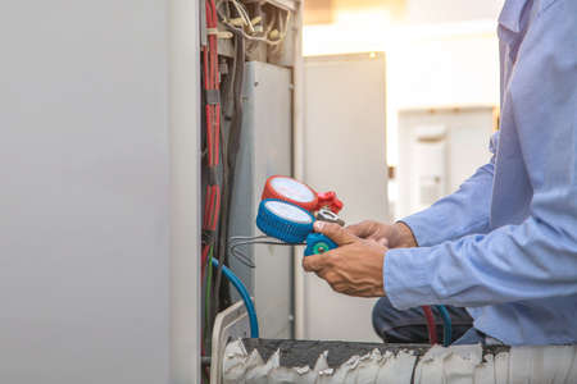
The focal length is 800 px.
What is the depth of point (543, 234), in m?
1.23
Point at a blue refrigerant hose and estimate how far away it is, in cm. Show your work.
Location: (244, 298)
Endpoints: (213, 257), (258, 336)
Span in the image = sqrt((258 - 213)**2 + (336 - 257)**2) = 91 px
Real span ~ 18.3 cm
Depth = focal length * real span / span in the image = 800 * 18.3 / 91 = 160.9 cm
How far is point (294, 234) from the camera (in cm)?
140.1
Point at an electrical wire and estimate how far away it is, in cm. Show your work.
Location: (230, 167)
Endpoints: (212, 318), (240, 36)
Span in the image = sqrt((240 - 212)**2 + (318 - 36)**2) = 283 px
Real span ~ 63.1 cm
Depth = focal length * real span / span in the image = 800 * 63.1 / 283 = 178.4 cm
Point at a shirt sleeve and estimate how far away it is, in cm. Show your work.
Location: (458, 209)
Endpoints: (419, 245), (498, 140)
Span in the image = sqrt((498 - 419)**2 + (245 - 140)**2) = 131 px
Real span ~ 27.7 cm
Depth = focal length * real span / span in the image = 800 * 27.7 / 131 = 169.2 cm
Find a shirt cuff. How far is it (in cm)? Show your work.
Location: (408, 278)
Endpoints: (401, 248), (414, 306)
Span in the image = sqrt((414 - 401)**2 + (306 - 248)**2) = 59 px
Real span ~ 9.7 cm
Depth = focal length * real span / span in the image = 800 * 9.7 / 59 = 131.5 cm
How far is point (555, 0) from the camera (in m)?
1.24
